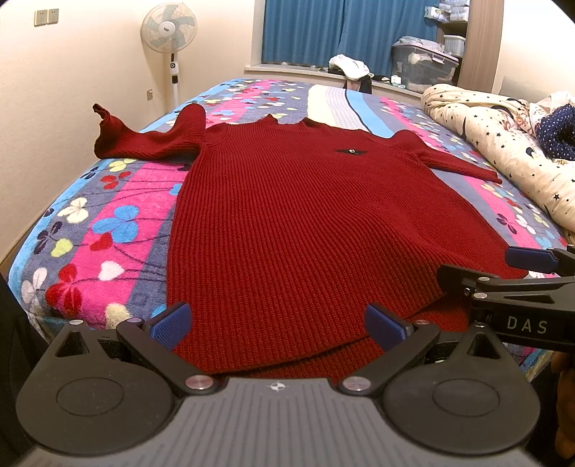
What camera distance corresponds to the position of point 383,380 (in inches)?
2.33

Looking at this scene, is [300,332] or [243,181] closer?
[300,332]

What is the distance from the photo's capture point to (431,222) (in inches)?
13.45

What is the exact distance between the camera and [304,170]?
1.390 feet

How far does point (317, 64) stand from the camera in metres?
2.302

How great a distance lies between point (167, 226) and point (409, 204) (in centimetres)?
34.5

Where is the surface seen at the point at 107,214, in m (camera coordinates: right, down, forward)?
(-0.238, -0.036, 0.316)

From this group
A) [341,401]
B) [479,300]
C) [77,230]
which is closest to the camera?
[341,401]

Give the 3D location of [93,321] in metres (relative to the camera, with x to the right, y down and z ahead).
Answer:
(-0.188, 0.082, 0.214)

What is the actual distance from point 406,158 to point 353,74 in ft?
5.801

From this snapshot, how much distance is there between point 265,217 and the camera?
1.061ft

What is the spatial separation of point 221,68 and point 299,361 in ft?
7.547

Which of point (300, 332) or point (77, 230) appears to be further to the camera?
point (77, 230)

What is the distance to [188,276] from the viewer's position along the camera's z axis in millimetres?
248

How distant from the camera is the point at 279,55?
2280mm

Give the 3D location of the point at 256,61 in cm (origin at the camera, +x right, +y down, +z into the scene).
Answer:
(-21.6, -166.6, 208.9)

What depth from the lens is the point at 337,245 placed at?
0.287 meters

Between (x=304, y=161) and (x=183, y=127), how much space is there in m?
0.248

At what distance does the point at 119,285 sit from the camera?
0.243 meters

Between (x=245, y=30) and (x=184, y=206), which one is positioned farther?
(x=245, y=30)

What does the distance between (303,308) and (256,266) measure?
0.065m

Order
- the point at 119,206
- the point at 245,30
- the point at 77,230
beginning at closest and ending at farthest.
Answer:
the point at 77,230 < the point at 119,206 < the point at 245,30

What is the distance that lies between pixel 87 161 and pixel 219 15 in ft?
4.971
